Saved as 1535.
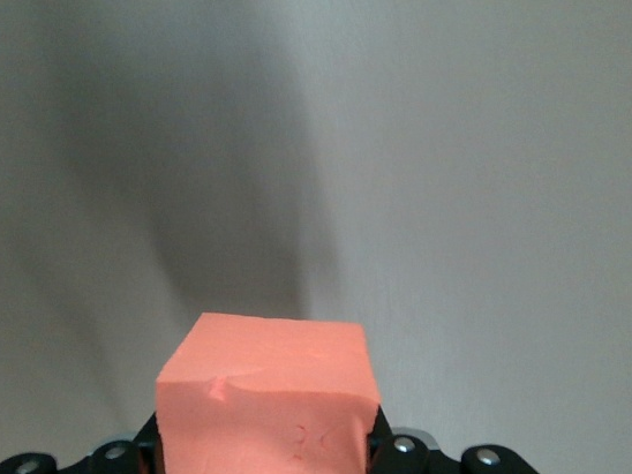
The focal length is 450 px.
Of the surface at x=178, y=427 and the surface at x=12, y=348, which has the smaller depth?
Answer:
It's the surface at x=178, y=427.
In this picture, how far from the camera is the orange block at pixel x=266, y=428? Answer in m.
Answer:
Maybe 0.122 meters.
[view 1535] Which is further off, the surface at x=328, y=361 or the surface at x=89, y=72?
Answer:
It would be the surface at x=89, y=72.
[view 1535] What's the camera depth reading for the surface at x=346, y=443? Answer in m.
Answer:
Maybe 0.123 meters.
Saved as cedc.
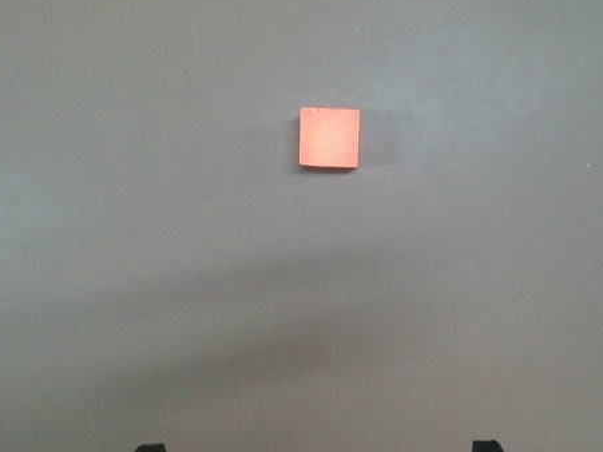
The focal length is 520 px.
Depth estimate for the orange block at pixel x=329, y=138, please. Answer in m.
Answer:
I'd estimate 0.557 meters.
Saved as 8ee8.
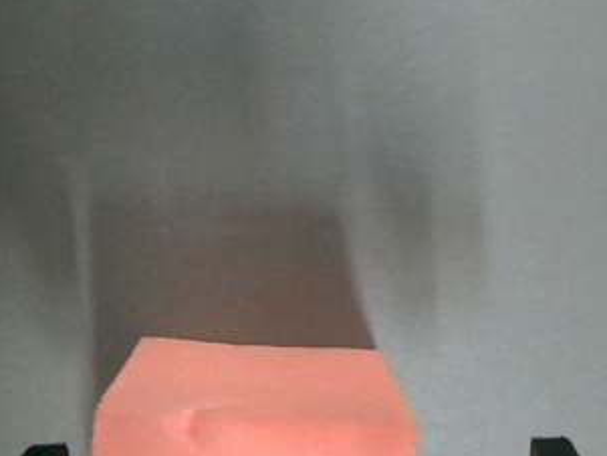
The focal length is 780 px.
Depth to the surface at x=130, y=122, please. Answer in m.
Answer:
About 0.194 meters.
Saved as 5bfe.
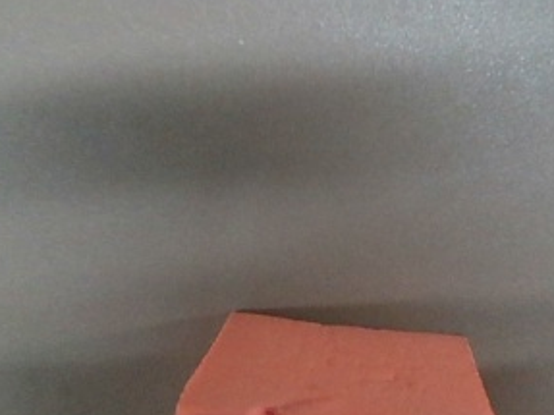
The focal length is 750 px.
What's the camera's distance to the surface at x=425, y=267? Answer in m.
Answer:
It's roughly 0.188 meters from the lens.
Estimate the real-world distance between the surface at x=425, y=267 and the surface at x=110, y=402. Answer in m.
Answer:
Roughly 0.091 meters.
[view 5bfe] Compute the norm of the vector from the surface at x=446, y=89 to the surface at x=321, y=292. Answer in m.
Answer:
0.060 meters or so.
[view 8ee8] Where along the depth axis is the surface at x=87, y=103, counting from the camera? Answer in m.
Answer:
About 0.193 meters from the camera.
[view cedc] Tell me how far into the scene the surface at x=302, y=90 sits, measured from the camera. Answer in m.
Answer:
It's roughly 0.603 meters from the lens.
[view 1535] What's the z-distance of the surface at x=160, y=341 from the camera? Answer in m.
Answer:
Approximately 0.240 meters.
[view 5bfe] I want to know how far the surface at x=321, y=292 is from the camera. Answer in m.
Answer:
0.193 meters from the camera.
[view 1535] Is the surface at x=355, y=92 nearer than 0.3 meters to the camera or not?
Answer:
yes
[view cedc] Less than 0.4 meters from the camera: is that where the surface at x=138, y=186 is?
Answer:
no
